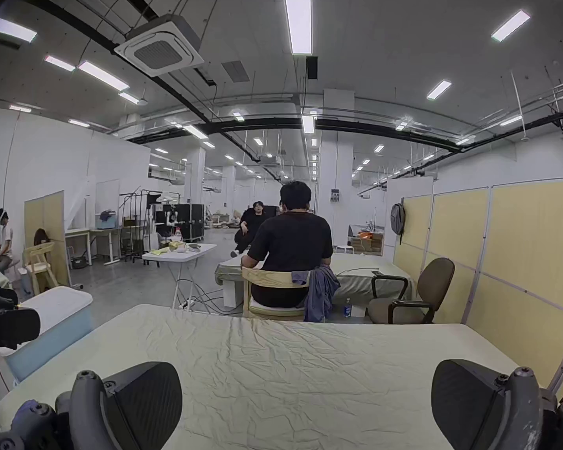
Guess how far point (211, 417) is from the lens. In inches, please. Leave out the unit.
17.5

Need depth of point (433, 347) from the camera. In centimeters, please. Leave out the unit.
73.7

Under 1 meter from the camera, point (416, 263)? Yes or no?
No

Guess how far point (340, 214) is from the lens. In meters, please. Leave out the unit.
6.398

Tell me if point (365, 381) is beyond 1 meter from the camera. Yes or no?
No

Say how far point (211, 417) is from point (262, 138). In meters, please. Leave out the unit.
8.260

